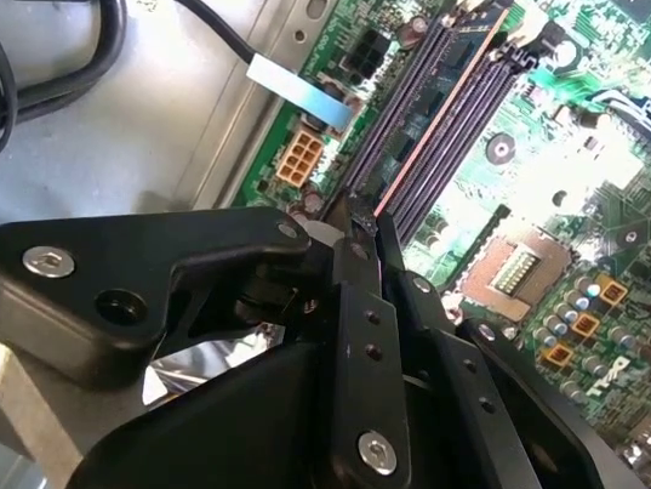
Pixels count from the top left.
Does the gap between the lens and the ram at (445, 97) exceed 400 millimetres?
no
Which is at less depth: the spot at (38, 422) or the spot at (313, 46)? Reply in plain English.
In this photo, of the spot at (38, 422) and the spot at (313, 46), the one closer to the camera is the spot at (38, 422).
depth of the spot at (186, 68)
Roughly is fine. Reply in plain English.
The estimated depth of the spot at (186, 68) from the camera is 181 millimetres.
The spot at (29, 205) — depth? Roughly is fine. Reply in plain English.
The z-distance from the camera to the spot at (29, 205) is 195 millimetres.
how far between the spot at (496, 193) and the ram at (445, 97)
Roughly is fine. Reply in plain English.
The distance of the spot at (496, 193) from the ram at (445, 97) is about 46 millimetres.
Find the depth of the spot at (116, 132). Roughly is fine. Reply in plain English.
The range from the camera to the spot at (116, 132) is 187 millimetres.
